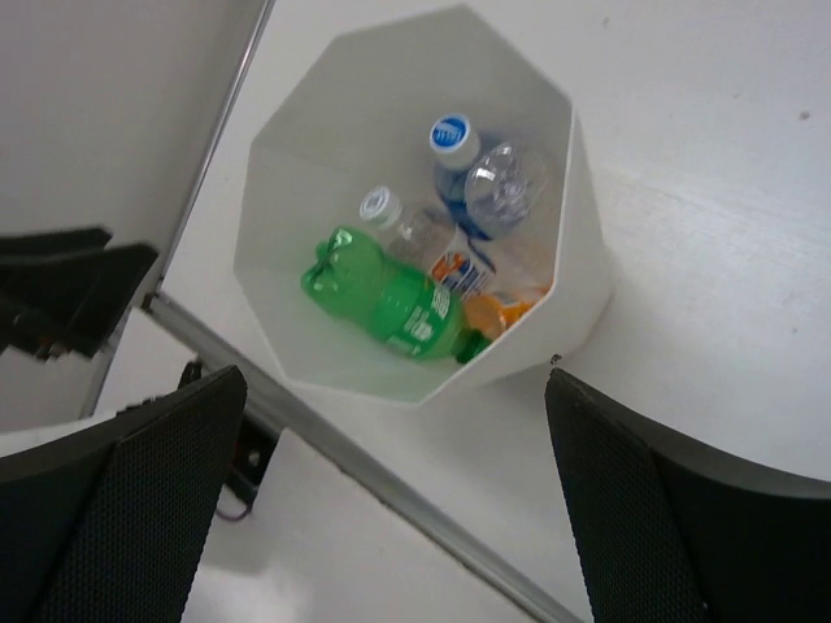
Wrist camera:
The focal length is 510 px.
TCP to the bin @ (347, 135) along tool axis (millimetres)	235
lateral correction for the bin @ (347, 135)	left
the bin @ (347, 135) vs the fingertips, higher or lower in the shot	higher
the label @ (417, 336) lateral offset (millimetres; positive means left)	-6
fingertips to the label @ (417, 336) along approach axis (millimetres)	137
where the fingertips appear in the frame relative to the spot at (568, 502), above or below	above
